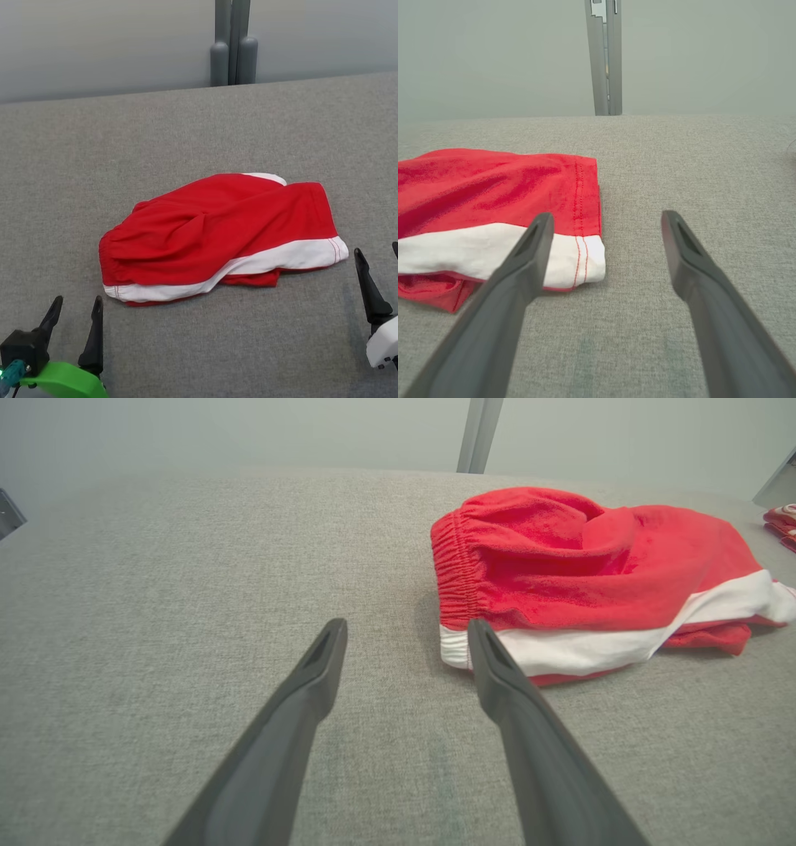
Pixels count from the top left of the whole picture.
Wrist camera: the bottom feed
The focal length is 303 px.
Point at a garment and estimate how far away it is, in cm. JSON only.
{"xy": [591, 571], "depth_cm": 15.6}
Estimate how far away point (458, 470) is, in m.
0.71
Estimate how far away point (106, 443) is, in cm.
55.0
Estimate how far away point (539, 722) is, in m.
0.07
